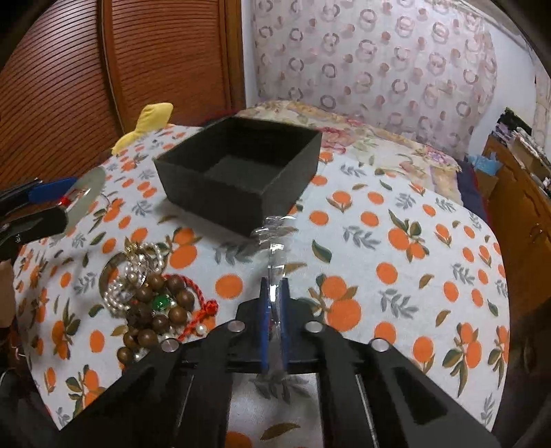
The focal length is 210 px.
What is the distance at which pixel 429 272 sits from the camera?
0.156 metres

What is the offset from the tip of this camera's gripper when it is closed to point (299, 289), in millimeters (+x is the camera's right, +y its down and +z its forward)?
(18, 6, 25)

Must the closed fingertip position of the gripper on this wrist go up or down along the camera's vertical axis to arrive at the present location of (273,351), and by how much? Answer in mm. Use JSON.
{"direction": "down", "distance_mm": 41}

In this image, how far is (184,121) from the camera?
919 millimetres

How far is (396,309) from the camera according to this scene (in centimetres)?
13.8

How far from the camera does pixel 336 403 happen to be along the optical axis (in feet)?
0.140

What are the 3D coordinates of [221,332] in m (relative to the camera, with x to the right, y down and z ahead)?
(-0.020, 0.038, 0.073)

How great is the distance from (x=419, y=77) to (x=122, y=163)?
206.6cm

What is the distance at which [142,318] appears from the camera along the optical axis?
10.7 centimetres

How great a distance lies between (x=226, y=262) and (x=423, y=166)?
107.9cm

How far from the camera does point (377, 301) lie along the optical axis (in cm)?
14.4

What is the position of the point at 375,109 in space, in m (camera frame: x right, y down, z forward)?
(0.920, -1.121, 1.536)

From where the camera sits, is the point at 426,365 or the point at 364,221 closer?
the point at 426,365

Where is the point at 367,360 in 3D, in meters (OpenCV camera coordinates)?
(0.034, 0.047, 0.062)

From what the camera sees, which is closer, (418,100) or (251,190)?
(251,190)

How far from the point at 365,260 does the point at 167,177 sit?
198mm

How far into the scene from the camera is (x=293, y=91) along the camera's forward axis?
1772 mm

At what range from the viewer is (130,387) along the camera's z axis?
4.1 centimetres

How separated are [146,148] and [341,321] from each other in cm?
42.0

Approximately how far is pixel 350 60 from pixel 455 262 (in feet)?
6.459

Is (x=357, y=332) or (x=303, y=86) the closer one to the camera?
(x=357, y=332)

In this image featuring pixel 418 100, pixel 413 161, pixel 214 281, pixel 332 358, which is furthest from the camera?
pixel 418 100

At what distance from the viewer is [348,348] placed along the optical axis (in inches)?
2.61

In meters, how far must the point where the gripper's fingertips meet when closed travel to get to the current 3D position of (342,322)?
0.055

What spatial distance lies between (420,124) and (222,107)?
5.460 feet

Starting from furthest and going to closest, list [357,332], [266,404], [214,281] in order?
[214,281] → [357,332] → [266,404]

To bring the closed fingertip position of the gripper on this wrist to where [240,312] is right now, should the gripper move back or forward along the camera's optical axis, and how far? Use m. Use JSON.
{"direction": "back", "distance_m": 0.039}
